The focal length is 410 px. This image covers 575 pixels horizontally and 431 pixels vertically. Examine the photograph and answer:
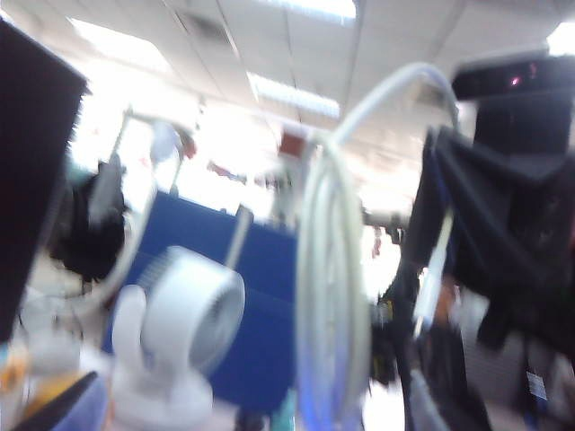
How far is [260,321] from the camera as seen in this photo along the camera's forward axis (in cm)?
212.7

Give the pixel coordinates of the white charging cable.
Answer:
(332, 296)

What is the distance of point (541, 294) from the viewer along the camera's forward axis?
0.706 ft

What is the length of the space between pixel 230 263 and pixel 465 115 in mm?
2241

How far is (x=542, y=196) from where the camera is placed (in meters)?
0.186

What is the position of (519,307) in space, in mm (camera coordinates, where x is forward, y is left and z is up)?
(222, -122, -49)

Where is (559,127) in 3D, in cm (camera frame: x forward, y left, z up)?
(20.8, -13.4, 4.5)

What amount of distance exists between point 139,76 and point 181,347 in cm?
426.0

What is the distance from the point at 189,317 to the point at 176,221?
1.862m

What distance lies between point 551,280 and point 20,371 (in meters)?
0.554

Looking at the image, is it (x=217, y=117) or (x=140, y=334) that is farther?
(x=217, y=117)

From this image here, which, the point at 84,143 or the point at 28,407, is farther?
the point at 84,143

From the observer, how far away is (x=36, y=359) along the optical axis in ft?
1.797

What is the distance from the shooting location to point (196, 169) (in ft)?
13.686

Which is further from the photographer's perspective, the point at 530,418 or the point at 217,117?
the point at 217,117

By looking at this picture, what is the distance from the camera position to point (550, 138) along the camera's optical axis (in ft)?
0.690

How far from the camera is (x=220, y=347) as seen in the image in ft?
2.620

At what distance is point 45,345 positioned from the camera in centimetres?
56.3
